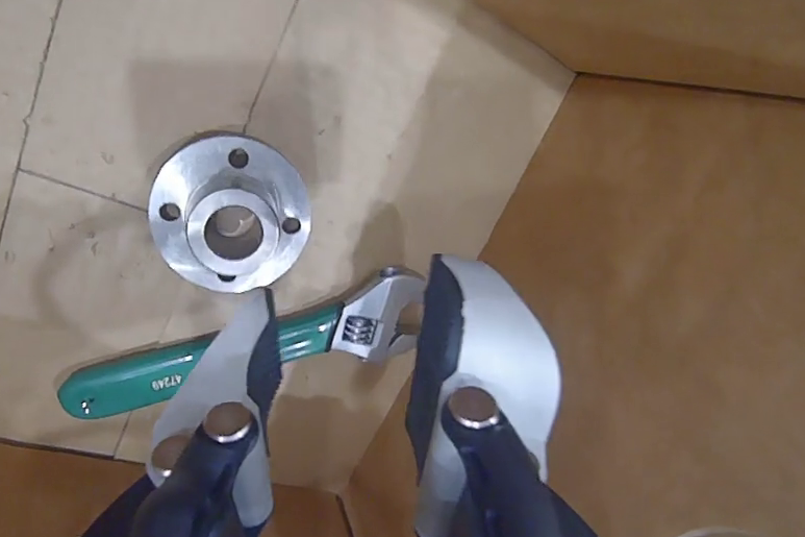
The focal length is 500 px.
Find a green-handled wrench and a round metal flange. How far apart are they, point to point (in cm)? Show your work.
Green-handled wrench: at (359, 324), depth ≈ 21.4 cm
Round metal flange: at (230, 210), depth ≈ 18.6 cm
Difference in the image plane ≈ 6.5 cm
Depth difference = 21.4 − 18.6 = 2.8 cm
Distance = √(difference in the image plane² + depth difference²) = √(6.5² + 2.8²) = 7.1 cm
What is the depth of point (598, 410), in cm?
14.8
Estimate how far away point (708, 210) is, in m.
0.13
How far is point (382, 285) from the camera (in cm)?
21.1
